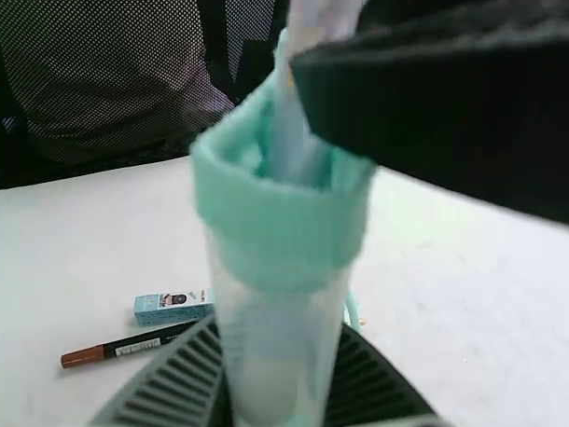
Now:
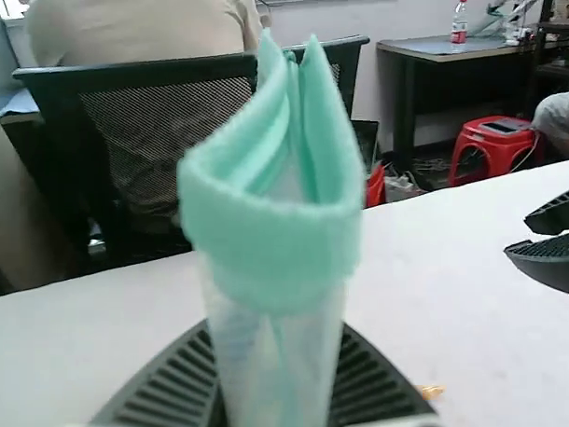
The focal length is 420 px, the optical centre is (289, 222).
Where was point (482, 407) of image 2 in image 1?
[406, 339]
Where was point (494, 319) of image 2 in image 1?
[422, 251]
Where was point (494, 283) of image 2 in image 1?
[423, 216]
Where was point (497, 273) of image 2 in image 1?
[426, 206]
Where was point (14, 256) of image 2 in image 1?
out of view
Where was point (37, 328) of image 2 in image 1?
out of view
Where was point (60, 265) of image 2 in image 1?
out of view
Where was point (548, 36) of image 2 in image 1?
out of view
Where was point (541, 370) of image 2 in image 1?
[464, 301]
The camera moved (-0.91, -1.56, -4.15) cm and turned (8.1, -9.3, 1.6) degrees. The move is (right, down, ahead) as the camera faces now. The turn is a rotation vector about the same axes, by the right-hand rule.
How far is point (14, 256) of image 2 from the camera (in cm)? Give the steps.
Same point in image 1: out of view, so can't triangulate
Depth ≈ 108.5 cm
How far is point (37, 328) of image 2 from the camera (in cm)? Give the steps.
Same point in image 1: out of view, so can't triangulate
Depth ≈ 43.4 cm
